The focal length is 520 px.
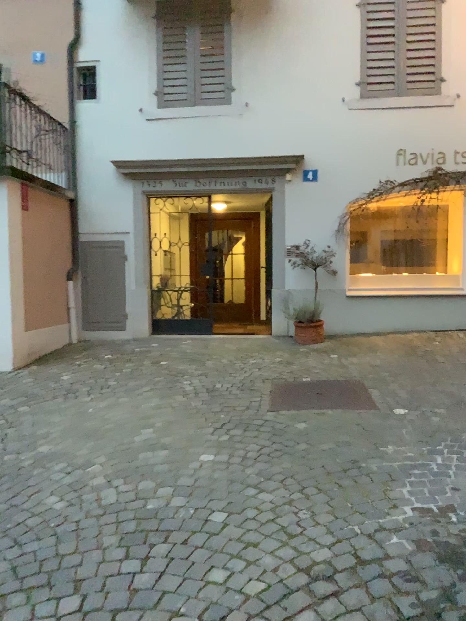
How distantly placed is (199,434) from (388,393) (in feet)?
5.27

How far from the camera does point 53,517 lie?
2674mm

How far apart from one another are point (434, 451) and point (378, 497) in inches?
26.6

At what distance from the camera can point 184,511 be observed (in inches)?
102

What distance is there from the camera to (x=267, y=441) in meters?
3.41

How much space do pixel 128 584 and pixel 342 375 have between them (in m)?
3.07

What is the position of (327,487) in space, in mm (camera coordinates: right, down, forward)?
(500, 962, 2701)

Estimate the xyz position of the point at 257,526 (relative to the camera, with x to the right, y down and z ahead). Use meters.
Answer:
(0.12, 1.03, 2.39)

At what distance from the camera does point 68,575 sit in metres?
2.19

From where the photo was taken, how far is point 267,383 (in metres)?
4.72

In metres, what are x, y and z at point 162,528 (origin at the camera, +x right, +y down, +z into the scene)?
(-0.33, 1.07, 2.46)

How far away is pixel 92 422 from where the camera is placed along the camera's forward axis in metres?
3.97

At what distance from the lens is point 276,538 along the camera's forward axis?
89.6 inches

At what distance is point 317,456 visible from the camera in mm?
3115

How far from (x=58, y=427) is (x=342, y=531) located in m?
2.43

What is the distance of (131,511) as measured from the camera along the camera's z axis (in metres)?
2.64
